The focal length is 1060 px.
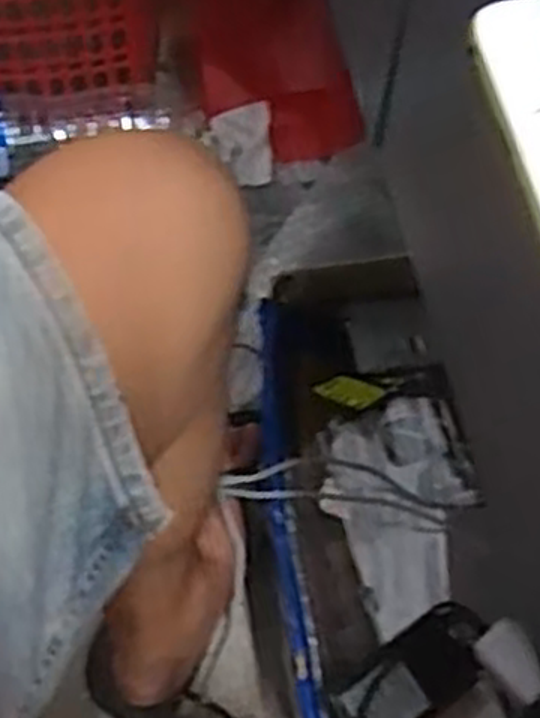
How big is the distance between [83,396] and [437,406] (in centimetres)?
36.7

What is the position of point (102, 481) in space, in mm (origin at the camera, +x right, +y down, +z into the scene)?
(-71, 51, 461)

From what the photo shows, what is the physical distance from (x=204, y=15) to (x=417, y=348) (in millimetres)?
383

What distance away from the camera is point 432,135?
85.6 centimetres

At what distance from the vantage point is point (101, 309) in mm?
479

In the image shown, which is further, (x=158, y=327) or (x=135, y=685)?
(x=135, y=685)

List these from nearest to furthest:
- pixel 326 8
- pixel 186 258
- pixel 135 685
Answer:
pixel 186 258, pixel 135 685, pixel 326 8

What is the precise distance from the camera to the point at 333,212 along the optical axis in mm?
901

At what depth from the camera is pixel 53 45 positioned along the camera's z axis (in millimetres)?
977

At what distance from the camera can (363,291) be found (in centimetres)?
78.9

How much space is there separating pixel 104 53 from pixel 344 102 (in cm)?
23.9

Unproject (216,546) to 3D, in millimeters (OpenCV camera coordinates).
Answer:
(-41, 140, 836)

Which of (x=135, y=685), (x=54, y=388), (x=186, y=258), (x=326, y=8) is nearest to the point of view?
(x=54, y=388)

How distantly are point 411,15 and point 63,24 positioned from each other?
12.72 inches

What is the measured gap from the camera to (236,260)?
488mm

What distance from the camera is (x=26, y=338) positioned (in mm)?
424

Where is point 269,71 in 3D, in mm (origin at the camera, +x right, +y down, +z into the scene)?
(-1, -274, 982)

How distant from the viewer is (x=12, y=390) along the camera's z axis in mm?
421

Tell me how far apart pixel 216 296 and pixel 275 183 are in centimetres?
50.0

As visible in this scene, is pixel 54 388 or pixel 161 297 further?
pixel 161 297

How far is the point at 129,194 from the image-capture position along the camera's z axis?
455mm

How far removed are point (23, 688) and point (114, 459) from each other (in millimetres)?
97
